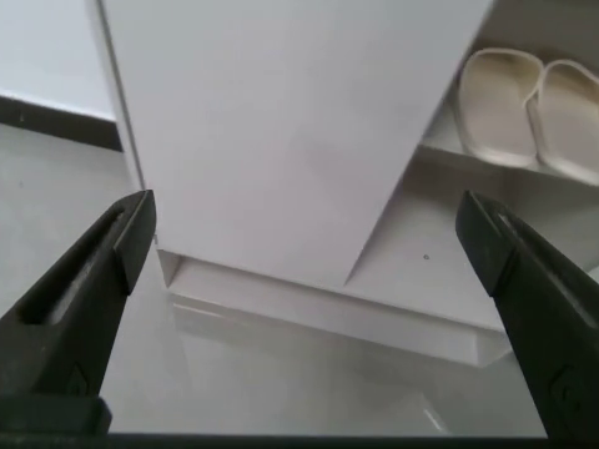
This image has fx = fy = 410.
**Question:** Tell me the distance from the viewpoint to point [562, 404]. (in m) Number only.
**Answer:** 0.088

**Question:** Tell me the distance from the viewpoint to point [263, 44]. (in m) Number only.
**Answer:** 0.287

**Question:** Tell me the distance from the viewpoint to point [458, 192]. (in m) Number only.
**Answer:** 0.661

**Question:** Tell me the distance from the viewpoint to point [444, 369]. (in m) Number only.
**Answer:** 0.663

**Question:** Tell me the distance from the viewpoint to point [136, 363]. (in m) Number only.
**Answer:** 0.597

